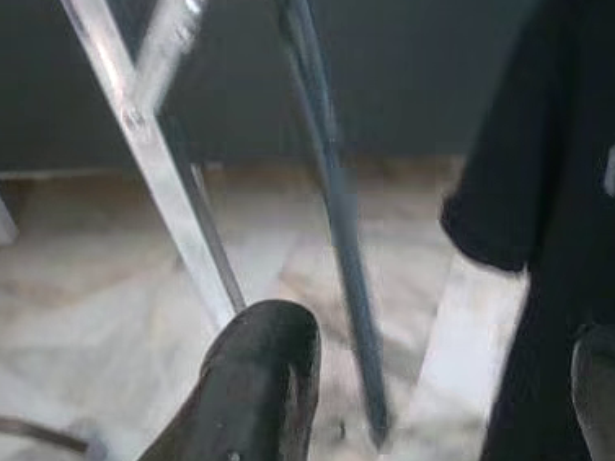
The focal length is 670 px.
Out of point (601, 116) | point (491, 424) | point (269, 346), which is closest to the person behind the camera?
point (269, 346)

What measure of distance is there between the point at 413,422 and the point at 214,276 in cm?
66.3

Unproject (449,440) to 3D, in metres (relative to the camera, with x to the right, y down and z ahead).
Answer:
(0.208, 0.310, 0.935)

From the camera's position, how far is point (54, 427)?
1038mm

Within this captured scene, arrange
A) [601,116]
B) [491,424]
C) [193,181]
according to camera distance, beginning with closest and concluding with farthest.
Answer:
[193,181]
[601,116]
[491,424]

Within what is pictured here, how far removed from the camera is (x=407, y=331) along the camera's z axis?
3.614 ft

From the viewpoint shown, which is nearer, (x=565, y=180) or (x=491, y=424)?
(x=565, y=180)

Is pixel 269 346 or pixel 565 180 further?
pixel 565 180

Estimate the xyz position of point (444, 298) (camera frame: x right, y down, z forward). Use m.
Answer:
(0.245, 0.123, 1.154)

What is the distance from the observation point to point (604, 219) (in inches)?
17.00

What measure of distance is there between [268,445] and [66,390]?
1122mm

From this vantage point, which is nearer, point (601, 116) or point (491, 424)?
point (601, 116)

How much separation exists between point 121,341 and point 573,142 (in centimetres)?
92.1

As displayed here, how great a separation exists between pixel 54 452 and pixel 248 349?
1.041 meters

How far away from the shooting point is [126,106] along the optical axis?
31.3cm

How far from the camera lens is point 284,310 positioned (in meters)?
0.093

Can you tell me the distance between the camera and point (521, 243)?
1.616 ft

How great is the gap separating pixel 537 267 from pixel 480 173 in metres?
0.087

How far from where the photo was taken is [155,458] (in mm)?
67

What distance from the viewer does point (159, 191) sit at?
13.76 inches

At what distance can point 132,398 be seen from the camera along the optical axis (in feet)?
3.492

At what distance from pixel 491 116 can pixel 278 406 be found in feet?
1.390

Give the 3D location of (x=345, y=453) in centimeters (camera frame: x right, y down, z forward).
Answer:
(5.4, 32.5, 93.8)
